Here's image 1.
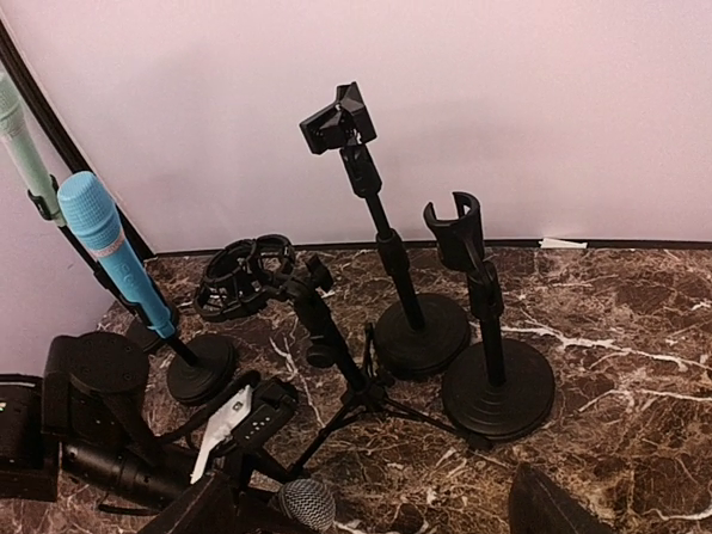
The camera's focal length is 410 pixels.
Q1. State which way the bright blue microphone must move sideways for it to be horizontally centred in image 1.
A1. right

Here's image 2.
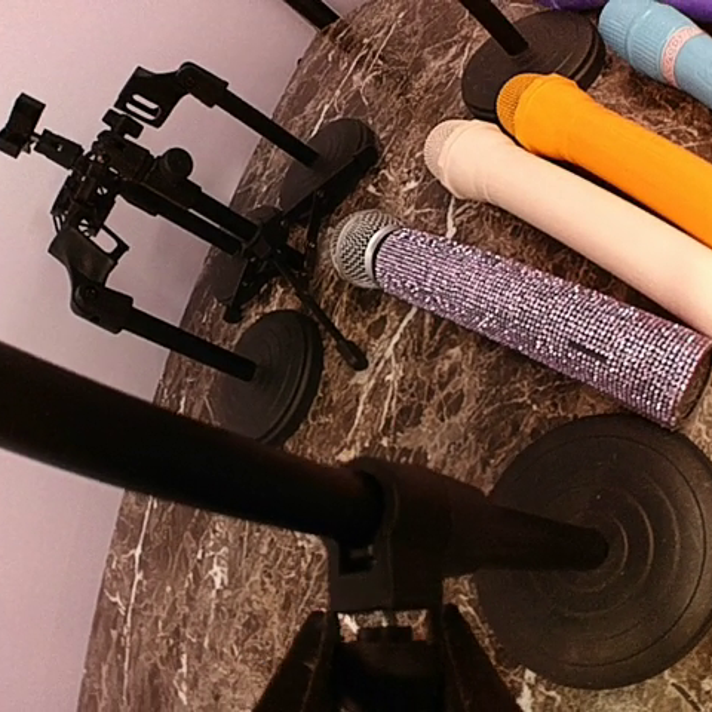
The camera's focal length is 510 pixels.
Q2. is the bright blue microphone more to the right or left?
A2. right

